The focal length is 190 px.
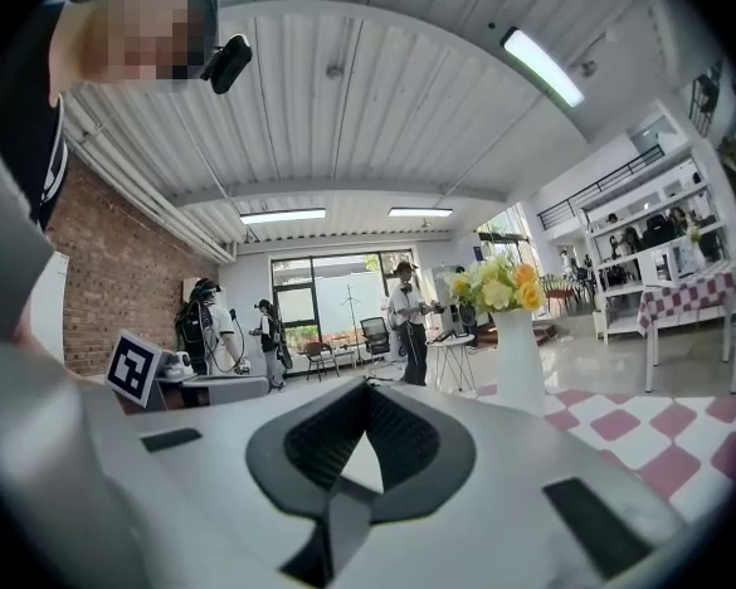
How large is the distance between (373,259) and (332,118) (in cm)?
328.8

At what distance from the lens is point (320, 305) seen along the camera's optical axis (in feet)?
13.592

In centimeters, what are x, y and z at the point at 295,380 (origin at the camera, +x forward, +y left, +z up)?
(327.6, 134.4, -161.8)

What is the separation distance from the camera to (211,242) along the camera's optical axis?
2584 millimetres

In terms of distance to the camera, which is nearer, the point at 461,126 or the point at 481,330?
the point at 461,126

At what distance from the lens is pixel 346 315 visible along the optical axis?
4264 millimetres

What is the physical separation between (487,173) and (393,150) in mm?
1783

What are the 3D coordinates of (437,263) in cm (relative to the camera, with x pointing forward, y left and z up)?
(468.4, -178.3, 77.9)

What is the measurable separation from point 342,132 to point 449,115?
1.192 metres

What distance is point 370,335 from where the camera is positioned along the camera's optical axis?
3.615m

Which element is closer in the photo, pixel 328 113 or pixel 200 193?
pixel 328 113

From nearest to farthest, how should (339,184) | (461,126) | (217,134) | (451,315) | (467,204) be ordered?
(217,134), (461,126), (339,184), (467,204), (451,315)

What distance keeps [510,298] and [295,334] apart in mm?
4188

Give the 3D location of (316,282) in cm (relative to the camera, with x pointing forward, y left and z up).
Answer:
(417.6, 115.9, 26.2)

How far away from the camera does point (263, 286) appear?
12.270 feet

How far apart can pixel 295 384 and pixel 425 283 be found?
11.570ft

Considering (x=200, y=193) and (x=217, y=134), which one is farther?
(x=200, y=193)

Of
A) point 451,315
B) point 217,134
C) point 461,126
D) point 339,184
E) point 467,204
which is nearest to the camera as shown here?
point 217,134

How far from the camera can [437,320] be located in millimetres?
4166

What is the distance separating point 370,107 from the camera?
1342mm

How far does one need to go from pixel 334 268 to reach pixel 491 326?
410.7 centimetres

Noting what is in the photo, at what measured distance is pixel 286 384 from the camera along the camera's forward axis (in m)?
3.086

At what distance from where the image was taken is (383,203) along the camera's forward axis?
125.07 inches
